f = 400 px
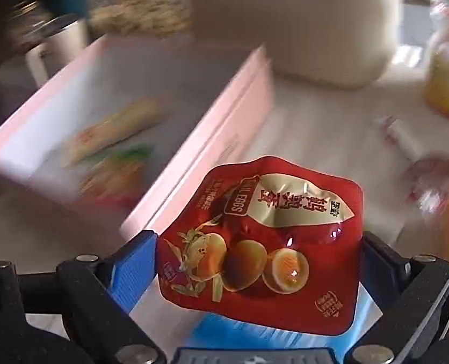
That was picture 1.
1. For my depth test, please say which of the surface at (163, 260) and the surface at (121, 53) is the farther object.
The surface at (121, 53)
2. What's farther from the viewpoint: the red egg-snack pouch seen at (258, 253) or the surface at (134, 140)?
The surface at (134, 140)
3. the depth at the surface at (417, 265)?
Approximately 9 centimeters
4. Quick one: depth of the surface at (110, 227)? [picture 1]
Approximately 24 centimeters
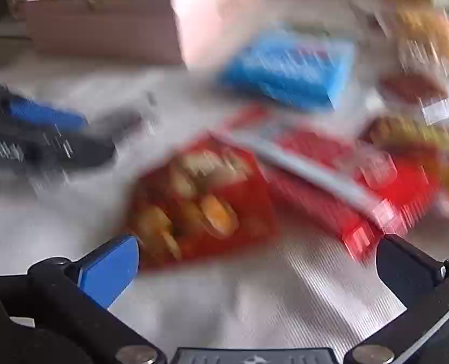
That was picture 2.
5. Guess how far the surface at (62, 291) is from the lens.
Approximately 8 centimeters
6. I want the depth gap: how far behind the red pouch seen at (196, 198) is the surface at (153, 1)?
Approximately 11 centimeters
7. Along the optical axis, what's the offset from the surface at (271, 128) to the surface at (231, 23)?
Approximately 15 centimeters
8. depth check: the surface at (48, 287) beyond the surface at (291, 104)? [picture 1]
No
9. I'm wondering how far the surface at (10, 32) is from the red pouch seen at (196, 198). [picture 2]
Approximately 94 centimeters
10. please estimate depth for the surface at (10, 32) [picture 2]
Approximately 86 centimeters
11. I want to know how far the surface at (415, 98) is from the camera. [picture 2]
Approximately 27 centimeters
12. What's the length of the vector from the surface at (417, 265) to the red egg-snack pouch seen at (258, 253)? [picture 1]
Approximately 4 centimeters
